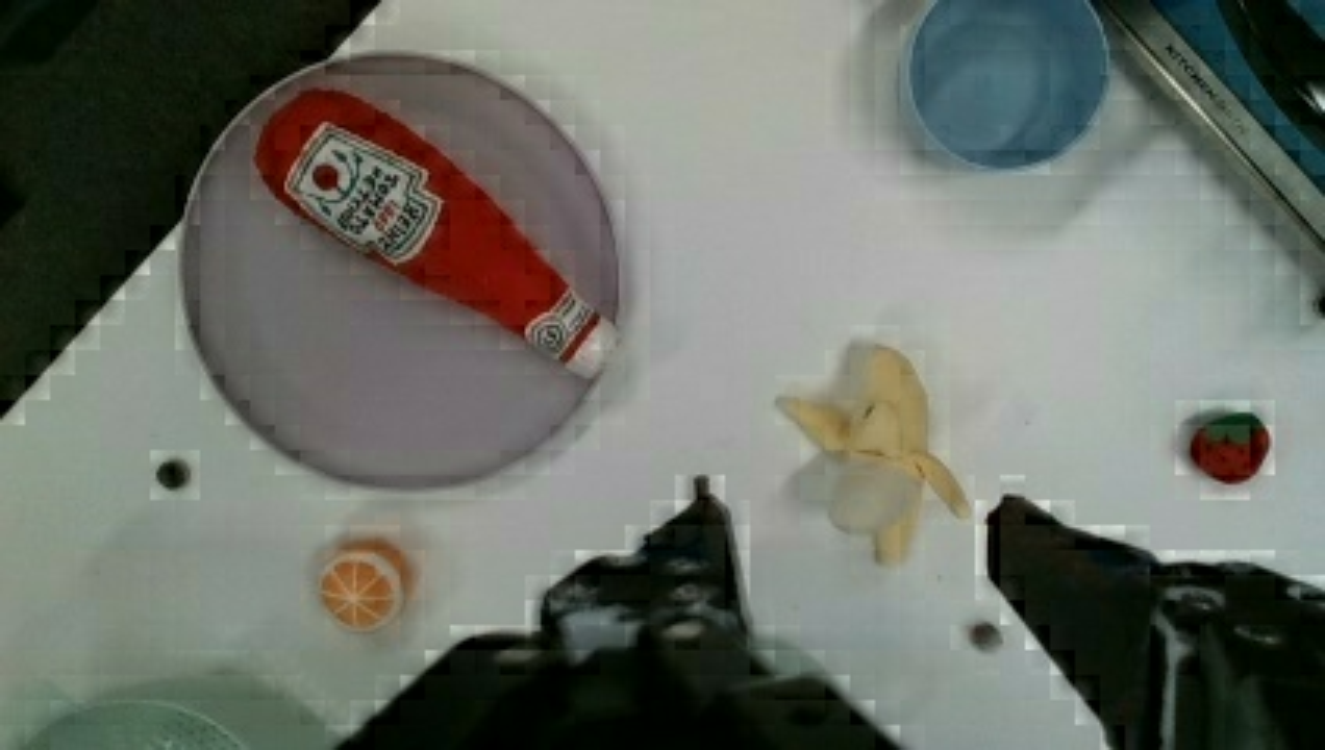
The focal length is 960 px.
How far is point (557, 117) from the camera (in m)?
0.58
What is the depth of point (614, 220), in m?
0.58
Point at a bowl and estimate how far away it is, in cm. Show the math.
Position in the image: (1007, 79)
Edge pixels: (901, 84), (1107, 84)
Apparent size = 1107 - 901 = 206 px
True size ~ 11.3 cm
Depth = focal length * true size / apparent size = 960 * 11.3 / 206 = 52.7 cm
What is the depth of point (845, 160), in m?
0.58
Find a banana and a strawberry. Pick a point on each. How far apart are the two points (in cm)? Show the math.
Banana: at (873, 448), depth ~ 57.1 cm
Strawberry: at (1229, 448), depth ~ 57.9 cm
Difference in the image plane ~ 21.5 cm
Depth difference = 57.9 - 57.1 = 0.8 cm
Total distance = sqrt(difference in the image plane**2 + depth difference**2) = sqrt(21.5**2 + 0.8**2) = 21.5 cm
